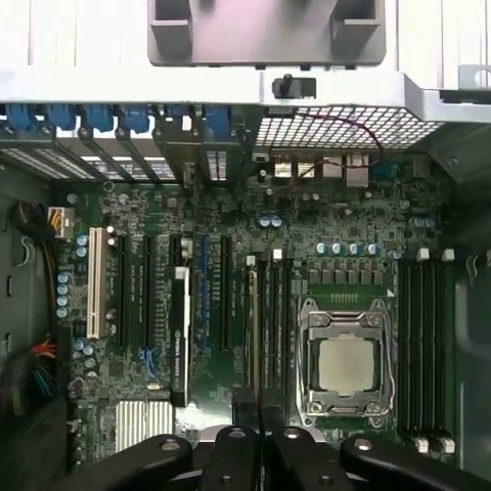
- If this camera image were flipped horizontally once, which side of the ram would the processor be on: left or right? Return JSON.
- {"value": "left"}
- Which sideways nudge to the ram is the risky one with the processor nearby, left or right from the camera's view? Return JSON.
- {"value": "right"}
